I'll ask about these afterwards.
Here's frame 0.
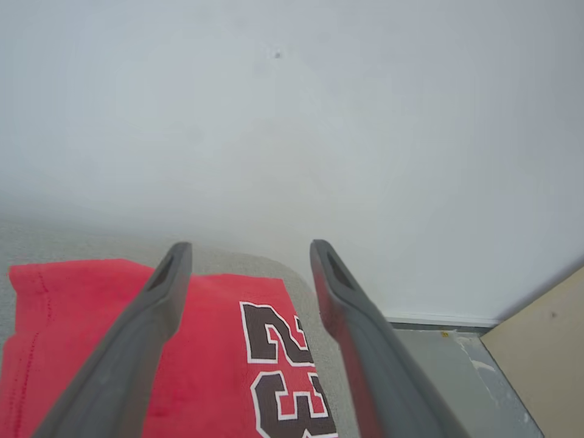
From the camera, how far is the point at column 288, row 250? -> 55.5 cm
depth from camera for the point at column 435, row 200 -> 56.1 cm
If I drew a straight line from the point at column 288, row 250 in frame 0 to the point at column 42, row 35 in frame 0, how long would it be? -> 44.3 cm
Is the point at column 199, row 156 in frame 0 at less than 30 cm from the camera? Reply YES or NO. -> NO
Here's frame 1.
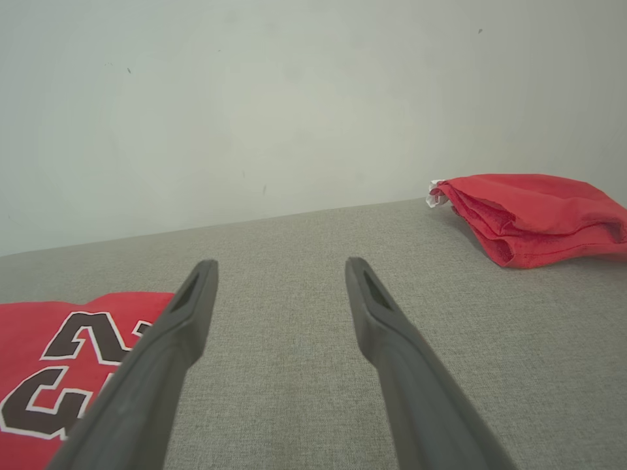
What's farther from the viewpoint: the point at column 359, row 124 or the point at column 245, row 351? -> the point at column 359, row 124
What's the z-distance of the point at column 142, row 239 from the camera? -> 45.8 cm
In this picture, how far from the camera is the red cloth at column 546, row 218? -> 28.5 cm
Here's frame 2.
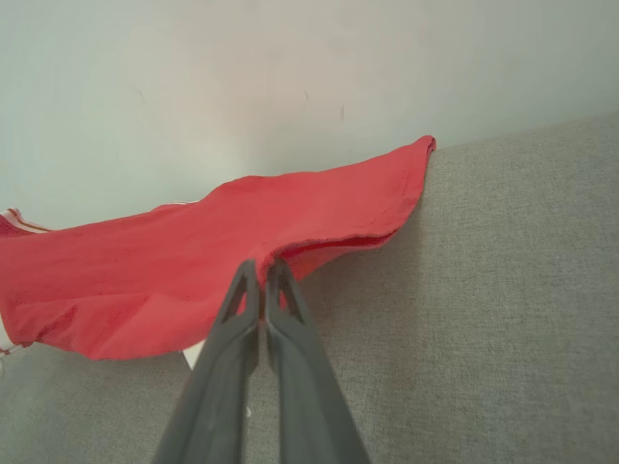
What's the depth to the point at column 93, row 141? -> 61.0 cm
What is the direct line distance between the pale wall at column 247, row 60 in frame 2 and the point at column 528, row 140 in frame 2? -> 33.5 cm
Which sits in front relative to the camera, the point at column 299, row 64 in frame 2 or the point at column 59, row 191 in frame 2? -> the point at column 299, row 64 in frame 2
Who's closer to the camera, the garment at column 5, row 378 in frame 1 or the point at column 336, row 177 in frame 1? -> the garment at column 5, row 378 in frame 1
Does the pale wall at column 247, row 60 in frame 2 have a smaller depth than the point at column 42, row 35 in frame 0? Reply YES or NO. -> NO
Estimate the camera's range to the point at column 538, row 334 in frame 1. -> 22.2 cm
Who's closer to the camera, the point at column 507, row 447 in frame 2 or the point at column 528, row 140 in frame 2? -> the point at column 507, row 447 in frame 2
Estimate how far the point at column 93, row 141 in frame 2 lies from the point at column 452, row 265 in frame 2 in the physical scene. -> 64.0 cm
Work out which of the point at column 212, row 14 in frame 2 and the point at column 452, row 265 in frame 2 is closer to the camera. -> the point at column 452, row 265 in frame 2
